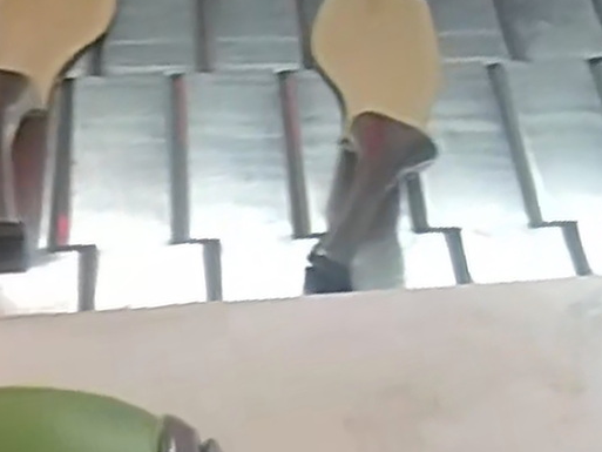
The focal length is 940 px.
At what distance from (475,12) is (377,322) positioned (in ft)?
1.00

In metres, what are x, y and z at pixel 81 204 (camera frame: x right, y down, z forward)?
(-0.117, -0.010, 0.500)

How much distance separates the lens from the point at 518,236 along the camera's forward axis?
0.51m

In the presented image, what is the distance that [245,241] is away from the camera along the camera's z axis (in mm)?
491

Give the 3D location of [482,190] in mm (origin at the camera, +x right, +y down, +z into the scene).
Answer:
(100, -18, 526)

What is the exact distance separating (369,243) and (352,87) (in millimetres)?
101

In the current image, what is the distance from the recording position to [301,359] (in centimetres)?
37.9

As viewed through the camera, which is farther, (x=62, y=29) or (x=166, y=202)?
(x=62, y=29)

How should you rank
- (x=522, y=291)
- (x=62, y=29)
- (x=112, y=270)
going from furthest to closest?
(x=62, y=29), (x=112, y=270), (x=522, y=291)

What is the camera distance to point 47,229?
1.605 feet

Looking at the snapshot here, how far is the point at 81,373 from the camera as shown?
14.73 inches

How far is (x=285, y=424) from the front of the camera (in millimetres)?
361

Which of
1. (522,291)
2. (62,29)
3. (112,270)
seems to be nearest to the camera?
(522,291)

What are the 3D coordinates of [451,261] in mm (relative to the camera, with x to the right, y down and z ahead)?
(78, 19, 494)

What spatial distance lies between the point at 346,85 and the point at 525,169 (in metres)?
0.12

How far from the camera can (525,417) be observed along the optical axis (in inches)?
14.73

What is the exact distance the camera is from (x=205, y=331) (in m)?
0.39

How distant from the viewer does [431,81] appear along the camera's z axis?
22.61 inches

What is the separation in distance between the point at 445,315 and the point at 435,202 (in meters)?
0.13

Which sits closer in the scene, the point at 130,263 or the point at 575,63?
the point at 130,263

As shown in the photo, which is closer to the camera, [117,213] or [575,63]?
[117,213]

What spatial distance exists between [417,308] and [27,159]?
9.56 inches

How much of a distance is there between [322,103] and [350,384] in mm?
224
